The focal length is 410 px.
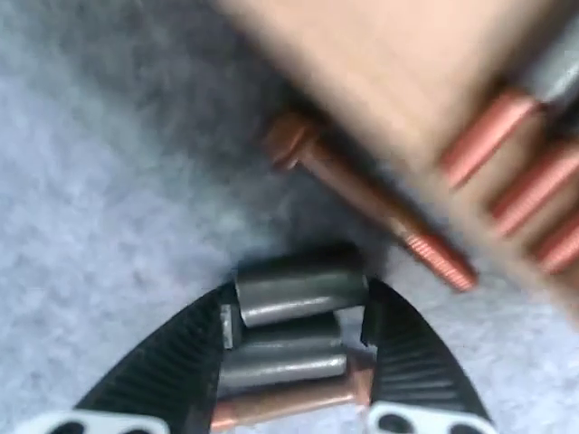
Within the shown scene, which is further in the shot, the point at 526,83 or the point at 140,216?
the point at 140,216

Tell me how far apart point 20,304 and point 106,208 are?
0.136ft

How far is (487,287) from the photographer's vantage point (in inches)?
4.65

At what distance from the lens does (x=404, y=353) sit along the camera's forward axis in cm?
9.1

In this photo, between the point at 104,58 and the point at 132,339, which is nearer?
the point at 104,58

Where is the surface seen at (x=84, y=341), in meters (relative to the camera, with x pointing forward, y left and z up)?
(0.125, 0.064, -0.038)

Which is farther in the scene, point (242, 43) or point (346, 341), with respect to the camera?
point (346, 341)

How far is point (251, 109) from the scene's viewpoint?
0.105 metres

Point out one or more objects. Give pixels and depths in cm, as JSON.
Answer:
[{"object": "loose copper bolt", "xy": [362, 206], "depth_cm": 10.5}, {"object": "grey sleeve", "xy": [288, 337], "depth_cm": 10.9}, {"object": "box wall", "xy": [398, 73], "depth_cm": 10.1}]

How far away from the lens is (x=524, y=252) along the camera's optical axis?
0.115 m

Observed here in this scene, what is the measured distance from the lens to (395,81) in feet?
0.334

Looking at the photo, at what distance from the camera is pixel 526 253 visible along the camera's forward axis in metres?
0.115

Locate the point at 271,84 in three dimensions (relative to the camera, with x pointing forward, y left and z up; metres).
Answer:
(0.103, 0.006, 0.033)

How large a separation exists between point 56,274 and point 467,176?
0.380ft

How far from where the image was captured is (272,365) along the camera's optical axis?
109 millimetres

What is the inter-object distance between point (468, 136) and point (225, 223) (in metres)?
0.067

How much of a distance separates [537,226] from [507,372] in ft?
0.159

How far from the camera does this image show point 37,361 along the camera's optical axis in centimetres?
12.7
